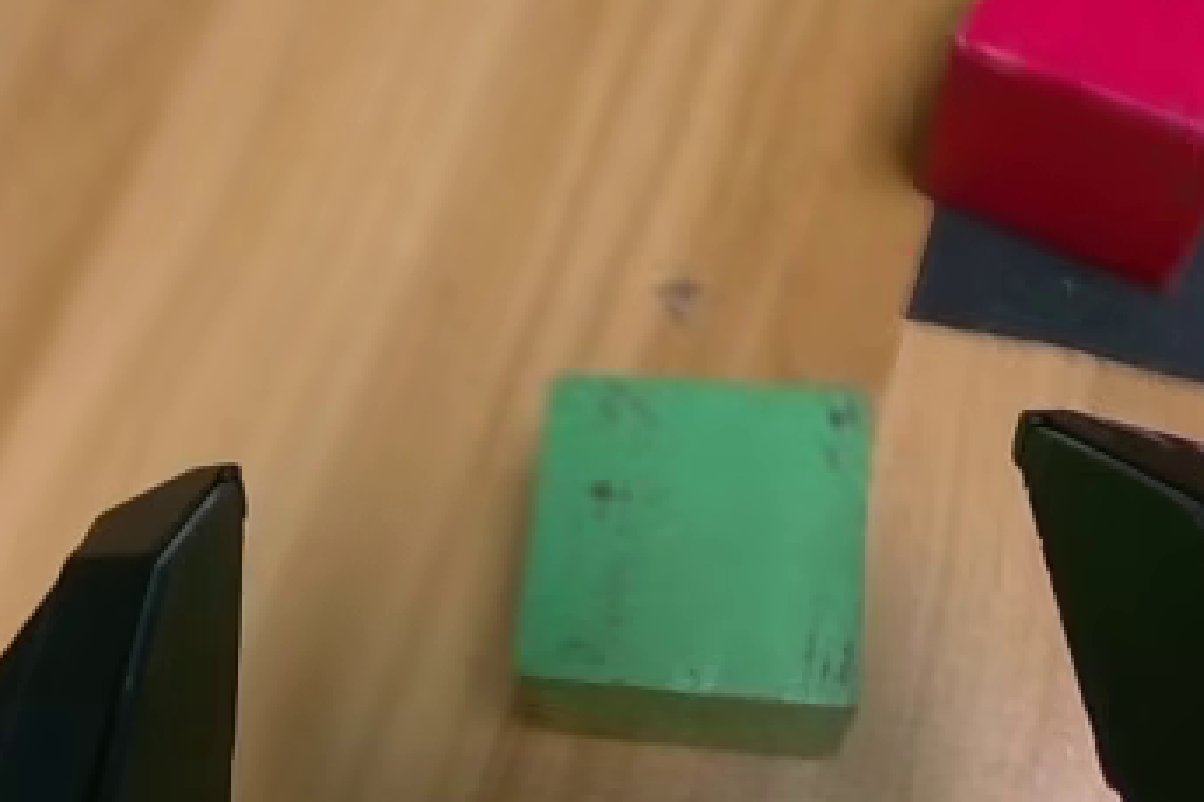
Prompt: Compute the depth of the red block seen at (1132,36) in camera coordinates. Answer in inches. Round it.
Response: About 7 inches.

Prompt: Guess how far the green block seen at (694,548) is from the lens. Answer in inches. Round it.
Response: The depth is 7 inches.

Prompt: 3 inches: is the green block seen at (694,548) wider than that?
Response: No.

